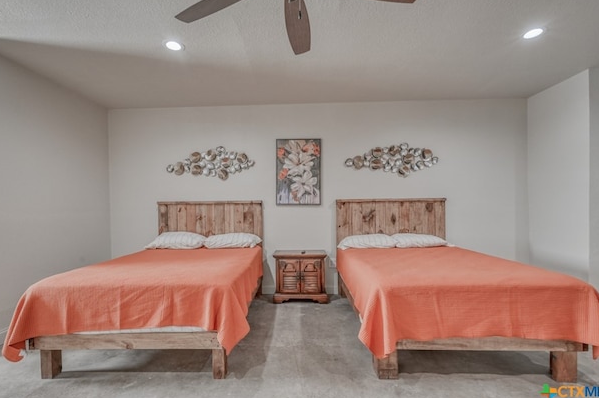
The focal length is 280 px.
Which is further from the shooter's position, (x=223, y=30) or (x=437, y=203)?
(x=437, y=203)

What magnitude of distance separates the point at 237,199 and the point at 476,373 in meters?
2.97

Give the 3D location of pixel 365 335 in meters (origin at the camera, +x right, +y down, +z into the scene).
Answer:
(0.41, 0.84, 1.71)

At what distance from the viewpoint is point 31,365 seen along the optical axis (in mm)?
2074

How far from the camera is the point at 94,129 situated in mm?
3593

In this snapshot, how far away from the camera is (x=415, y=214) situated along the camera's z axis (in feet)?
11.6

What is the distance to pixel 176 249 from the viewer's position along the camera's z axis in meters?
3.22

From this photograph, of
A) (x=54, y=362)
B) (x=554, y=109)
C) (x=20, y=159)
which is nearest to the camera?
(x=54, y=362)

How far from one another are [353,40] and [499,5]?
0.98 metres

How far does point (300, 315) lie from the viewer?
2.88 meters

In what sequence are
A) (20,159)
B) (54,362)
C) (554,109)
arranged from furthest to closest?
(554,109) → (20,159) → (54,362)

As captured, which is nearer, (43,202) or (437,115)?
(43,202)

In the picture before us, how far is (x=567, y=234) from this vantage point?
2.97 m

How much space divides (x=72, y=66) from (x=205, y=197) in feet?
6.06

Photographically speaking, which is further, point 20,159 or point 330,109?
point 330,109

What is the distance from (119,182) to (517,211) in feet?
17.2

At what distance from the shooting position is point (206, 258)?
267 cm

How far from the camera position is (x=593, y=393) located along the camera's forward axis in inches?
64.6

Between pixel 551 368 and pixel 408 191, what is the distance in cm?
217

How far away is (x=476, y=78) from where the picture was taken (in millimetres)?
2925

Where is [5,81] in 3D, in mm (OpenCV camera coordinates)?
(-2580, -1032, 2509)

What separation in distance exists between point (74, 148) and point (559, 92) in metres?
5.53

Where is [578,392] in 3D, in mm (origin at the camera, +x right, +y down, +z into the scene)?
(1698, 1177, 1658)
